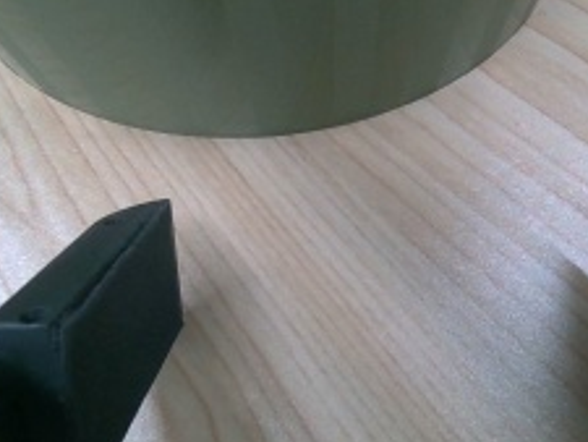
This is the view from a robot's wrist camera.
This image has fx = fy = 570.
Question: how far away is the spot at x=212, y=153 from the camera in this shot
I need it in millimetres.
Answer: 120 millimetres

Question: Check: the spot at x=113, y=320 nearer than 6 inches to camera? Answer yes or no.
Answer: yes

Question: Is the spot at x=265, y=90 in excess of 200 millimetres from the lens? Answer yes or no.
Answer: no

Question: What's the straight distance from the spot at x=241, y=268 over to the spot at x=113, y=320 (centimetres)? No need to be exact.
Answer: 4 centimetres

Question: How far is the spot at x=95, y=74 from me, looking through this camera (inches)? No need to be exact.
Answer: 4 inches

